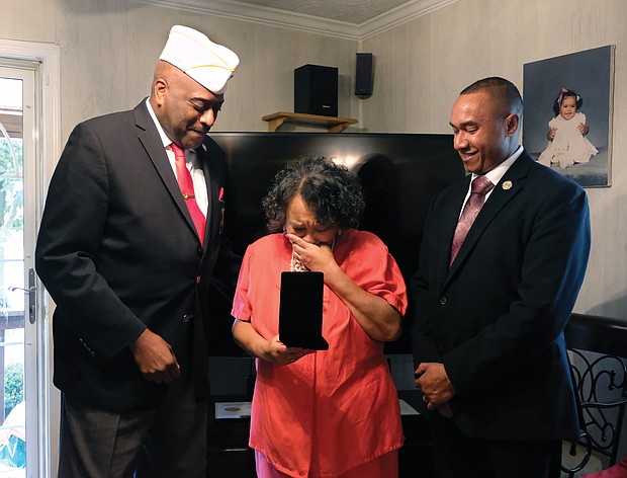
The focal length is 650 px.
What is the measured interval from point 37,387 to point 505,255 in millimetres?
2561

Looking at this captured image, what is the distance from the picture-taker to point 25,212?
3221 millimetres

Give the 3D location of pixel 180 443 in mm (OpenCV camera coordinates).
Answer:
(-375, 574, 1830)

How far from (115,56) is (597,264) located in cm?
252

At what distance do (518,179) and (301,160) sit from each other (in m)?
0.60

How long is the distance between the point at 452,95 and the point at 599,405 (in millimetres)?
1778

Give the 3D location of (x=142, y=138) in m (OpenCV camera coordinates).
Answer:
(-0.46, -0.27, 1.75)

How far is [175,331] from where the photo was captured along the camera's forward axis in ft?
5.82

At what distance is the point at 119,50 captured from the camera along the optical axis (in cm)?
337

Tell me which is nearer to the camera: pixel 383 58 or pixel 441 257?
pixel 441 257

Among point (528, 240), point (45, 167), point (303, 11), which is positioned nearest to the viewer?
point (528, 240)

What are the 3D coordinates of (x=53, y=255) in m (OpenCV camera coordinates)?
(-0.65, 0.04, 1.62)

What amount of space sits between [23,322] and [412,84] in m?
2.43

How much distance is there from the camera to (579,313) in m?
2.73

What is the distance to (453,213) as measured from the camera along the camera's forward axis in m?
1.89

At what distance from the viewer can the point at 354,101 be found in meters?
4.12

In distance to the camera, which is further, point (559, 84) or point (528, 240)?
point (559, 84)

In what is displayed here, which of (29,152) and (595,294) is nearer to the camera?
(595,294)

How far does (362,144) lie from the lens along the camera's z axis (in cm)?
267

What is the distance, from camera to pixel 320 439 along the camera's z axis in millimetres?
1687

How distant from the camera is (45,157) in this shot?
320cm

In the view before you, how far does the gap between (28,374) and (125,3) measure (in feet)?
6.43

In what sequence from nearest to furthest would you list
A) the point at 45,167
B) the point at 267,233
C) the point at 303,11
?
1. the point at 267,233
2. the point at 45,167
3. the point at 303,11
